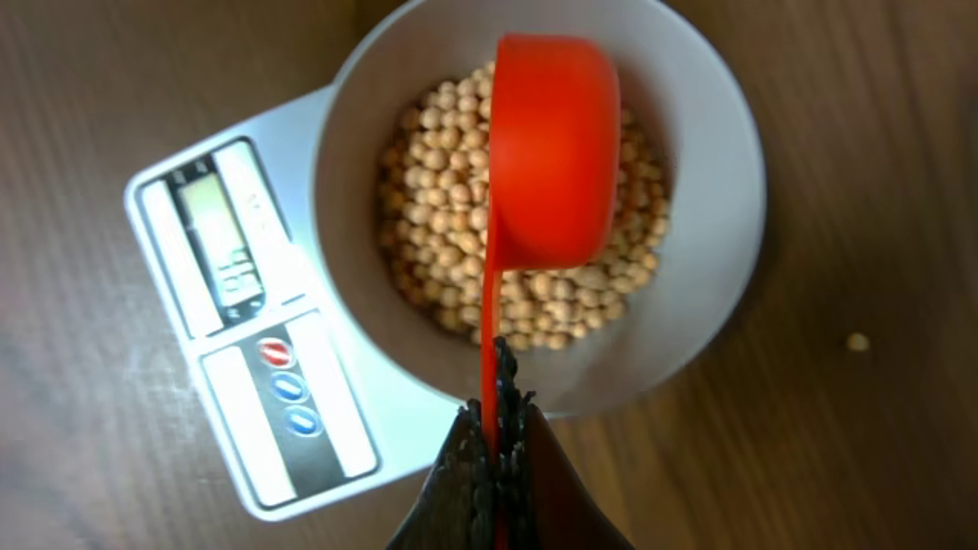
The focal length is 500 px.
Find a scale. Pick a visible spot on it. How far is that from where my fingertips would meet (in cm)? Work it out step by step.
Where the fingertips would meet: at (483, 454), depth: about 9.5 cm
Scale: at (330, 425), depth: about 19.2 cm
Forward = object depth - fingertip depth = 19.2 - 9.5 = 9.7 cm
Right of the fingertips: about -5.9 cm
Down from the fingertips: about 2.5 cm
Total distance = sqrt(forward^2 + right^2 + down^2) = sqrt(9.7^2 + (-5.9)^2 + 2.5^2) = 11.6 cm
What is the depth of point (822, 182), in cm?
21.2
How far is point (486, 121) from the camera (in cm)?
16.3
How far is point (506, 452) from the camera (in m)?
0.080
